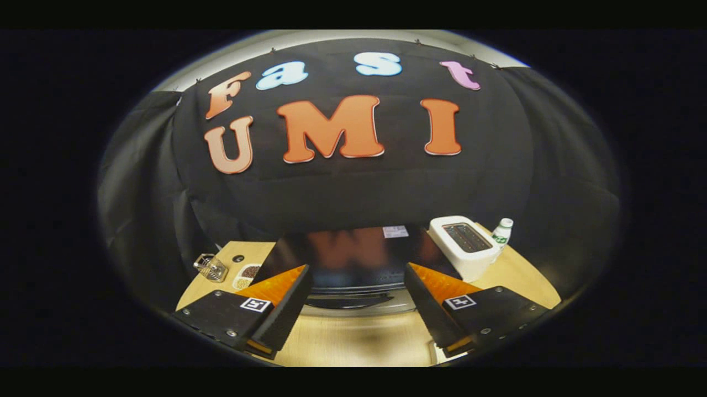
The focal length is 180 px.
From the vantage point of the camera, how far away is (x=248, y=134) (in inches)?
21.38

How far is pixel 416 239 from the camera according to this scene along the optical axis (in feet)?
1.27

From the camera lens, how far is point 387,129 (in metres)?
0.54

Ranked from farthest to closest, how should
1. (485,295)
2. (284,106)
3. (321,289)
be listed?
1. (284,106)
2. (321,289)
3. (485,295)

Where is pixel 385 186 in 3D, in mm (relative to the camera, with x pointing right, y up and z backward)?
(92, 75, -610)

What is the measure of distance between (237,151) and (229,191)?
20.3 cm

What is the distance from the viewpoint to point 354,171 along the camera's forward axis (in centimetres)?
58.8

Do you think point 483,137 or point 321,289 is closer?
point 321,289

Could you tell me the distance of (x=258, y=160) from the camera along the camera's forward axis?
0.58 m

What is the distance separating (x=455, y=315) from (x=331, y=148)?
58.9 cm

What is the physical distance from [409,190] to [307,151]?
0.38m

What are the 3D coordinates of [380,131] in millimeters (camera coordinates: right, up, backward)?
(73, 278, -541)

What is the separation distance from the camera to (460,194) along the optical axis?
2.074 feet

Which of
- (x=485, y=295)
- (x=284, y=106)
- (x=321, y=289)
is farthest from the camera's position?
(x=284, y=106)

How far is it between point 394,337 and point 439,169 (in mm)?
609

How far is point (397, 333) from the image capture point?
0.29m

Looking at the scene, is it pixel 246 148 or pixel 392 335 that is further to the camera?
pixel 246 148

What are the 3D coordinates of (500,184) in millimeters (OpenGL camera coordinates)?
(635, 107, -623)

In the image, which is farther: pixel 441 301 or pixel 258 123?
pixel 258 123

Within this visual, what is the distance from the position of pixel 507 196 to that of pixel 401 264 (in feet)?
2.38

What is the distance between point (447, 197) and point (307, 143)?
556mm

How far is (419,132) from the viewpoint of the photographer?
548mm

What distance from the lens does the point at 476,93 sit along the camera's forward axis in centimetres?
47.6
